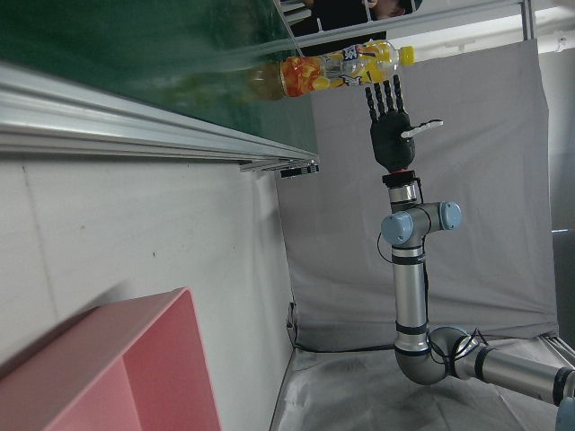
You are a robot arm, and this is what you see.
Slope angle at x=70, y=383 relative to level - 85°
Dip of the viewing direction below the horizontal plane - 10°
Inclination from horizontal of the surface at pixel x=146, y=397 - 90°
